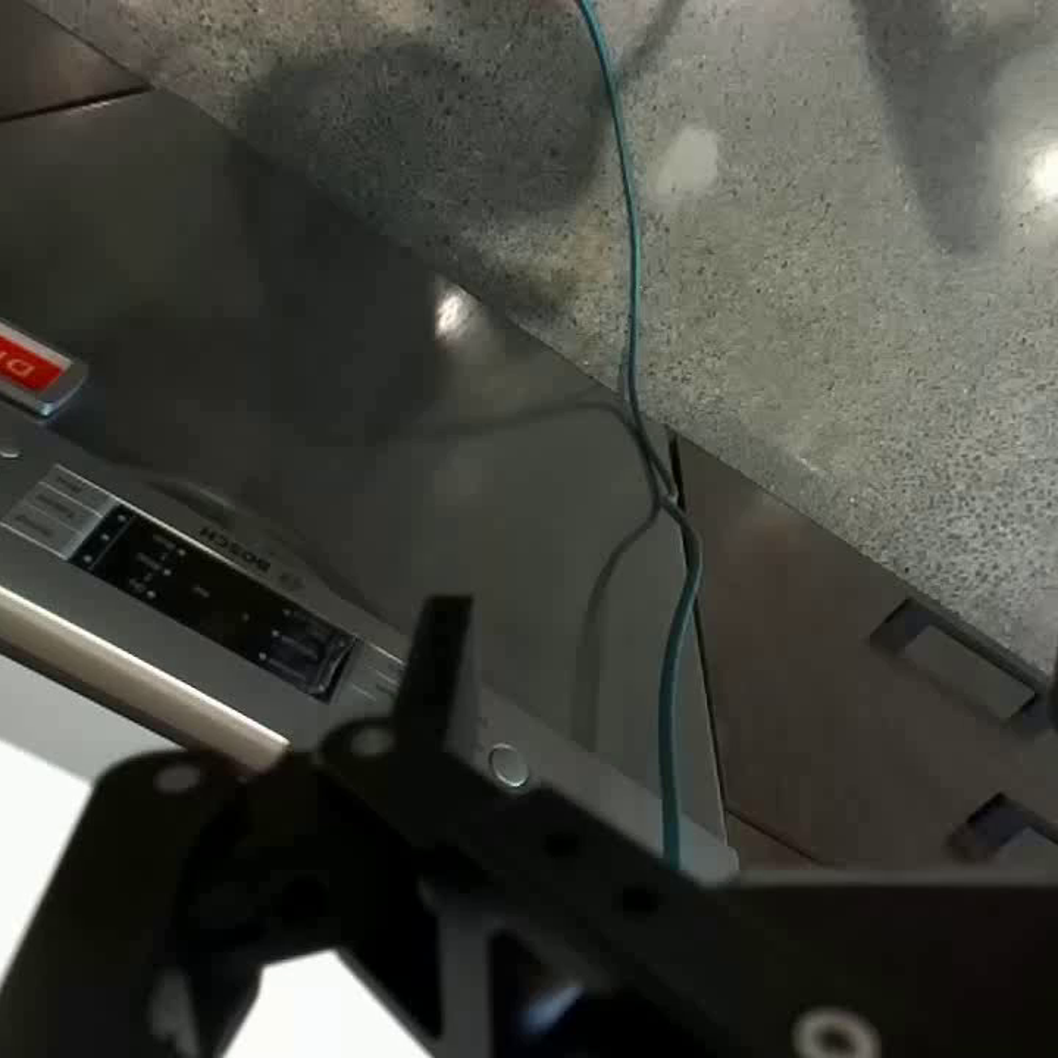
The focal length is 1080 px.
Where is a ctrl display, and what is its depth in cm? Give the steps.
Location: (131, 553)
Edges: (94, 531), (339, 668)
Span in the image = √((339 − 94)² + (668 − 531)²) = 281 px
Physical span ≈ 11.8 cm
Depth = focal length × physical span ÷ span in the image = 1080 × 11.8 ÷ 281 = 45.4 cm
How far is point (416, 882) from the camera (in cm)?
10.0
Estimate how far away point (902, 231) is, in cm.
111.1
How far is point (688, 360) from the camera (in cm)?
118.5
